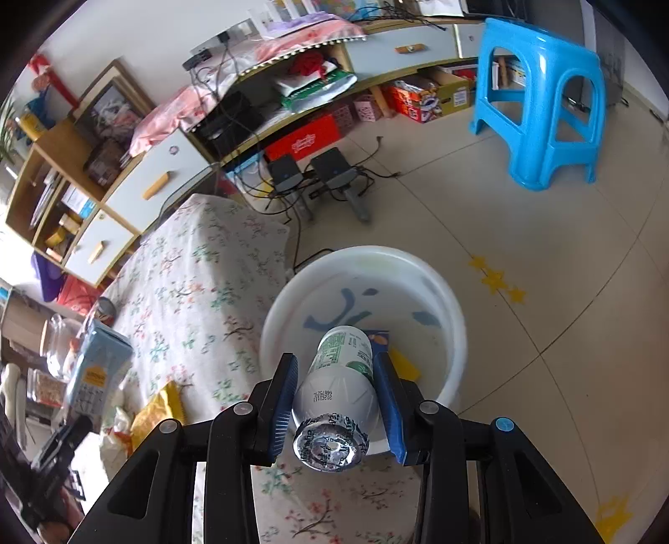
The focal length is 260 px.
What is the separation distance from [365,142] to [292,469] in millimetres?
947

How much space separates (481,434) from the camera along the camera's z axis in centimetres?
6.5

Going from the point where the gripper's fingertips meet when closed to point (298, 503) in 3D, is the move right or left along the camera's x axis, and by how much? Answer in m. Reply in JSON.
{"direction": "left", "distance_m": 0.031}

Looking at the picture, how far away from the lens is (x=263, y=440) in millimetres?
66

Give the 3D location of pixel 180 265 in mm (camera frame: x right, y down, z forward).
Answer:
(-226, -41, 324)

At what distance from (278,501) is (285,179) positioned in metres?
0.72

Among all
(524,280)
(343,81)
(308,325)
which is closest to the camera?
(308,325)

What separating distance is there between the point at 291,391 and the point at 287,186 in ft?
2.21

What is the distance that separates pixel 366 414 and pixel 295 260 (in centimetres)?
61.0

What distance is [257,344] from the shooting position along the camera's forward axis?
253 mm

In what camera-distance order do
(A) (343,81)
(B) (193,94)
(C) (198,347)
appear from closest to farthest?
1. (C) (198,347)
2. (B) (193,94)
3. (A) (343,81)

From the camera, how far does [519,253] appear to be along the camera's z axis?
0.48 m

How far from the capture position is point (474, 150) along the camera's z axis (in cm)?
64.3

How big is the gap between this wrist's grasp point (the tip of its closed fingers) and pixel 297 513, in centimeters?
14.3

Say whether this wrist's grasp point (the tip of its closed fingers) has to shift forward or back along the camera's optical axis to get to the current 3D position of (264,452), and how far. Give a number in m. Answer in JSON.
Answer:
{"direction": "back", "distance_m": 0.067}

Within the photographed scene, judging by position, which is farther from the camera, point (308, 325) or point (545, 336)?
point (545, 336)

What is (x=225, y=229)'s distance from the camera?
14.92 inches

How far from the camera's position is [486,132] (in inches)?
26.00

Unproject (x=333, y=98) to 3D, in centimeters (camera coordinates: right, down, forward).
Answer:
(-0.9, -61.4, 63.7)

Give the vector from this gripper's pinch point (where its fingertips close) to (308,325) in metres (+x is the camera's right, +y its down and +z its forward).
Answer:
(-0.033, 0.000, 0.172)

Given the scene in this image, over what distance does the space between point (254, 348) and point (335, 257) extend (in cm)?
12.2

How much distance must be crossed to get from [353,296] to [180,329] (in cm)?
22.0

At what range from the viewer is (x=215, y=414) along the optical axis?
0.692 feet

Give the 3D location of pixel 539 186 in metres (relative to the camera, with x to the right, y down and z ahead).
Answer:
(0.570, -0.303, 0.508)

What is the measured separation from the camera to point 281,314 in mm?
257

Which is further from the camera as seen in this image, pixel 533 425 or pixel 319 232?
pixel 319 232

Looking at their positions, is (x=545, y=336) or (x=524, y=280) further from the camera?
(x=524, y=280)
